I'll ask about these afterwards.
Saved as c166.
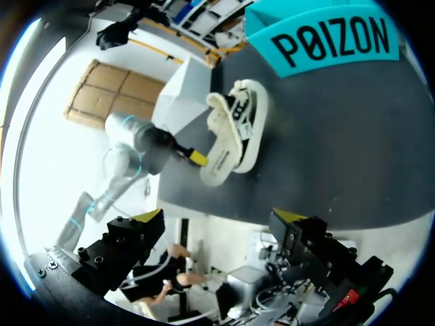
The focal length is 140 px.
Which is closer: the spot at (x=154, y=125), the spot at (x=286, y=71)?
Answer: the spot at (x=286, y=71)
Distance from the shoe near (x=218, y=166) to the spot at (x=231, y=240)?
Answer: 118.1 cm
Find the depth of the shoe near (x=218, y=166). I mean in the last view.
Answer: 31.8 cm
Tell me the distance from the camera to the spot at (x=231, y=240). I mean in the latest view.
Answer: 122.1 cm
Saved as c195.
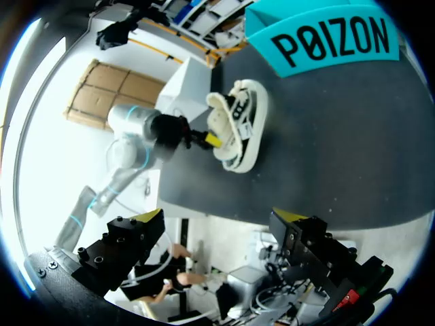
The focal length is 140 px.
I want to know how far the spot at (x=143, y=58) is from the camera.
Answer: 147.9 cm
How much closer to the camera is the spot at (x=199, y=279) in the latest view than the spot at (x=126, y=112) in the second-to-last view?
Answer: 26.8 cm
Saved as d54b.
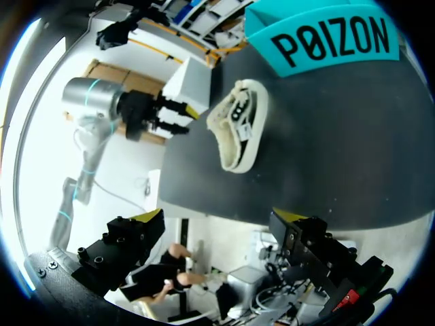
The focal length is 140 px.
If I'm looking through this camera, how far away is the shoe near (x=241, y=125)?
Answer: 30.8 cm
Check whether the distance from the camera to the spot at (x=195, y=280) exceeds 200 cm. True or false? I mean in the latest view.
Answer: false
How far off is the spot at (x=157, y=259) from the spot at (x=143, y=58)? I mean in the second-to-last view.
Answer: 276.6 cm
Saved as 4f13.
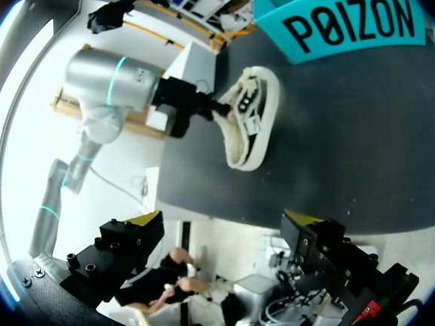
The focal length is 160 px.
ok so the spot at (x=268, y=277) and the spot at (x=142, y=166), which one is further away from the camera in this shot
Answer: the spot at (x=142, y=166)
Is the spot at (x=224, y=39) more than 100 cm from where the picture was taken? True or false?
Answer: true
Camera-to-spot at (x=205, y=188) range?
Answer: 47.7 cm
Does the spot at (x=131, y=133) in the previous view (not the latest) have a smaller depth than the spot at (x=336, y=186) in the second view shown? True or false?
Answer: false
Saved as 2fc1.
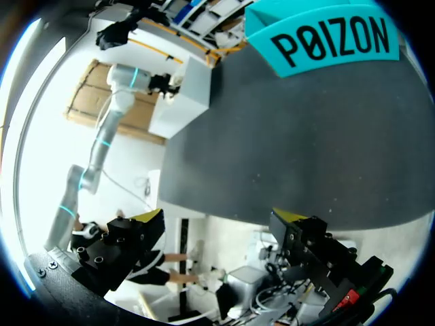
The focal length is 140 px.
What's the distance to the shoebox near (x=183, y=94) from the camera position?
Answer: 49.0 cm
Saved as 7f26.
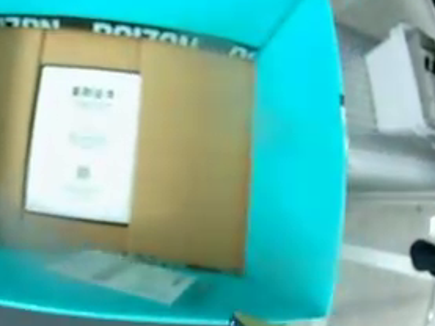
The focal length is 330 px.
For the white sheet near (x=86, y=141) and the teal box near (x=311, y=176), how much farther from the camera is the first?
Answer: 4.7 cm
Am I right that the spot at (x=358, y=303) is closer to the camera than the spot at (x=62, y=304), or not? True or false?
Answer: false
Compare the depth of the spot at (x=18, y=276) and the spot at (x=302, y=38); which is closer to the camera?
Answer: the spot at (x=18, y=276)
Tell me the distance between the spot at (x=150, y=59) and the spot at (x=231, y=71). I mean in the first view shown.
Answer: 183.0 cm
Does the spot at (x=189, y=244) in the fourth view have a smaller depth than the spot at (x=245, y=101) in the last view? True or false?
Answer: false
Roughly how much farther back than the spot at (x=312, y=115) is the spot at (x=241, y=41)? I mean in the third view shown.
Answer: 143.3 cm
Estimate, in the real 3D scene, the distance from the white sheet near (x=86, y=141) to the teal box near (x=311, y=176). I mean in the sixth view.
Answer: 22.1 cm
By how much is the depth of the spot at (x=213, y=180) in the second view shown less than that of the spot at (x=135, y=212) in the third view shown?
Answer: 91.4 cm
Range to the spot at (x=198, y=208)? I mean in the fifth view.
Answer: 46.7 cm
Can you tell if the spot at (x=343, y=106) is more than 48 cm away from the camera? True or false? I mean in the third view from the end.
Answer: false
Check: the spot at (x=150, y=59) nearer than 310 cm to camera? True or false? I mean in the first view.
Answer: true
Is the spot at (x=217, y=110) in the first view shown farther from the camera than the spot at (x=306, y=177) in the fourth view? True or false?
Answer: true
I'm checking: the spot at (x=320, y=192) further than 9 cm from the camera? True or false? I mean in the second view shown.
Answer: true
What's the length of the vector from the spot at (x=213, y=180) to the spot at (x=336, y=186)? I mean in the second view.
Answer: 33.8 cm
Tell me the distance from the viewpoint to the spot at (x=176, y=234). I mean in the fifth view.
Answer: 168.9 cm
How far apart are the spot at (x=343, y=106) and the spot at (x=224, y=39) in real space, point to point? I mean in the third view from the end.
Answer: 250.4 cm
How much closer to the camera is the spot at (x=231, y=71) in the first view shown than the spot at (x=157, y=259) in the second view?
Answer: 90.2 cm
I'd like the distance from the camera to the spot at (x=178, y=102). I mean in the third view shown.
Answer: 30.6 cm
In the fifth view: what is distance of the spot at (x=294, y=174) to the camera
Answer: 25.8 cm
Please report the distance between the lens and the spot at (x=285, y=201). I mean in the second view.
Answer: 25.9 cm
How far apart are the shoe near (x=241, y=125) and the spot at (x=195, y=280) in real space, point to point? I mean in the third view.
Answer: 135.9 cm
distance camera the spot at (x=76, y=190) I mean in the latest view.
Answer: 31.3 cm
